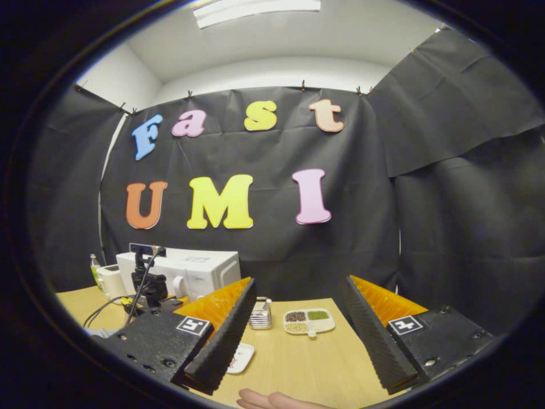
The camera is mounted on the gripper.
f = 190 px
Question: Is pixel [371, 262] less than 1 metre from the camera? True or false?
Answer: True

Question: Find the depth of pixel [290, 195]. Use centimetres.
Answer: 83.6 centimetres

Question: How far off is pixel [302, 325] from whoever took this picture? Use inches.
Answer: 17.2 inches

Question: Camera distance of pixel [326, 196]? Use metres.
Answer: 0.806 metres

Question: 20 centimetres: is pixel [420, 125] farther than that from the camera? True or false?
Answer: True

